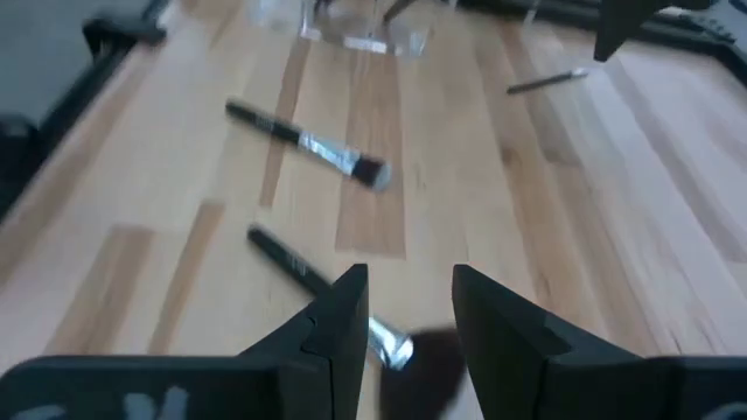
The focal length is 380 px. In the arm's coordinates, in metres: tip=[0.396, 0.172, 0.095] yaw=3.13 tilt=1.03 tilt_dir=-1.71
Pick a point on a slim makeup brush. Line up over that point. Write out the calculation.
Slim makeup brush: at (364, 168)
Where the gripper would land: (353, 376)
Offset right in the picture ≈ 0.001 m
Offset up in the picture ≈ 0.138 m
Picture right, in the arm's axes = (cos(yaw), sin(yaw)) = (cos(3.13), sin(3.13)) = (-1.000, 0.012)
Picture up, in the arm's axes = (-sin(yaw), cos(yaw)) = (-0.012, -1.000)
Move = offset right · picture right + offset up · picture up = 0.001 · (-1.000, 0.012) + 0.138 · (-0.012, -1.000) = (-0.003, -0.138) m
Target = tip + move = (0.396, 0.172) + (-0.003, -0.138) = (0.393, 0.034) m
Length of the move = √((-0.003)² + (-0.138)²) = 0.138 m
Lined up before the move (within 0.02 m)? 0.138 ≥ 0.02, so no
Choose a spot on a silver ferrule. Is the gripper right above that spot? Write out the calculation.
Silver ferrule: at (390, 343)
Where the gripper would land: (353, 376)
Offset right in the picture ≈ 0.017 m
Offset up in the picture ≈ 0.015 m
Picture right, in the arm's axes = (cos(yaw), sin(yaw)) = (cos(3.13), sin(3.13)) = (-1.000, 0.012)
Picture up, in the arm's axes = (-sin(yaw), cos(yaw)) = (-0.012, -1.000)
Move = offset right · picture right + offset up · picture up = 0.017 · (-1.000, 0.012) + 0.015 · (-0.012, -1.000) = (-0.017, -0.015) m
Target = tip + move = (0.396, 0.172) + (-0.017, -0.015) = (0.379, 0.157) m
Length of the move = √((-0.017)² + (-0.015)²) = 0.023 m
Lined up (within 0.02 m)? 0.023 ≥ 0.02, so no
